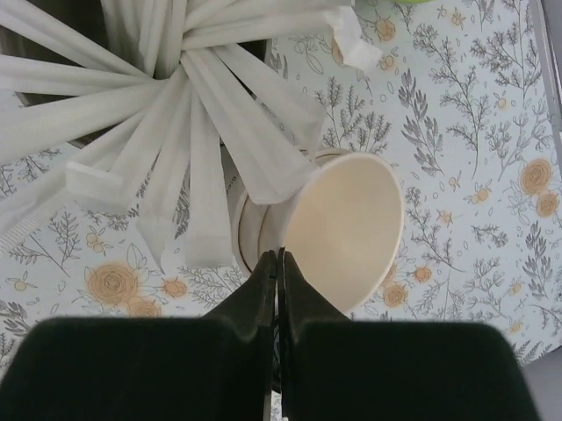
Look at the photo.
1. Need the farther of the spot at pixel (428, 51) and the white straws located at (176, 114) from the camera. Answer in a sentence.
The more distant is the spot at pixel (428, 51).
2. How much farther away does the spot at pixel (503, 53) sit than the spot at pixel (198, 27)? Tell me briefly.
Something like 0.162 m.
3. closest to cam between the spot at pixel (140, 41) and the spot at pixel (68, 128)? Tell me briefly.
The spot at pixel (68, 128), I think.
4. Which one is closer up, the spot at pixel (416, 78) or the spot at pixel (85, 196)? Tell me briefly.
the spot at pixel (85, 196)
5. distance the spot at pixel (503, 53) and the white straws located at (176, 114)
Answer in a sentence.
I'd say 0.328 m.
